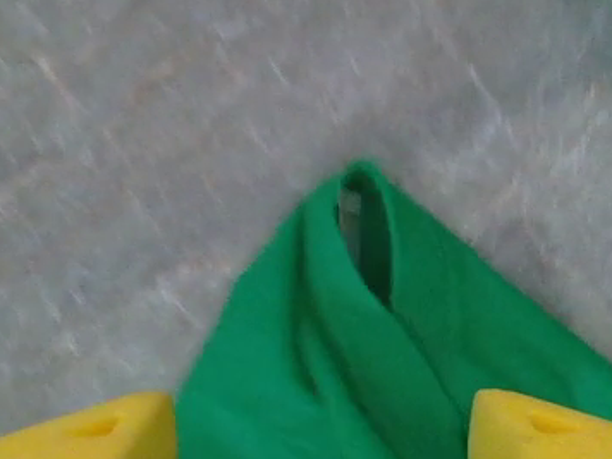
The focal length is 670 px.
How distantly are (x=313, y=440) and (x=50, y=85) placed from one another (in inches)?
6.96

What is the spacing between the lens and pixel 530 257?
0.729 feet

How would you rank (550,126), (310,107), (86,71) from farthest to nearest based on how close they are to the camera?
(86,71) > (310,107) > (550,126)

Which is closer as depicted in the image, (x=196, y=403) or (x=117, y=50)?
(x=196, y=403)

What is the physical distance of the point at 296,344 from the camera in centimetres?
24.0

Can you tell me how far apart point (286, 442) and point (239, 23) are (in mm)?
154

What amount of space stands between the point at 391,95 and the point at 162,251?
105 millimetres

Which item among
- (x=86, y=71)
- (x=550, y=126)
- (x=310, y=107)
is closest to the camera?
(x=550, y=126)

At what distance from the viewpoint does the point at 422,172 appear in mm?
233

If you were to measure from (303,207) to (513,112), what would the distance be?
8.0cm

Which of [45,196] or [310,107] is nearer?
[310,107]

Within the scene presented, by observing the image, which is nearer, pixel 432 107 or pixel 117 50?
pixel 432 107

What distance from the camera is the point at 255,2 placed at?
253 mm

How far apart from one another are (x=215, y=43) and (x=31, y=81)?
85 mm

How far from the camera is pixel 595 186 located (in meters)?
0.217

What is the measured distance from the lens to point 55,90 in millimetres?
277

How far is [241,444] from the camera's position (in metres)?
0.235

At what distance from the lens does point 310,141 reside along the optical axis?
24.5cm

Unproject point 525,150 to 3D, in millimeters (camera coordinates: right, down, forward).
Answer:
(74, -27, 224)

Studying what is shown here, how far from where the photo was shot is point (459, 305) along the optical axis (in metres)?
0.222

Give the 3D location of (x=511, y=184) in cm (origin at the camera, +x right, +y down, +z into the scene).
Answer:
(6.9, -1.5, 22.5)

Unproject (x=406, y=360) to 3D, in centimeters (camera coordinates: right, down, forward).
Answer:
(3.2, 4.2, 21.9)

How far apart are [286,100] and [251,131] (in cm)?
1.7
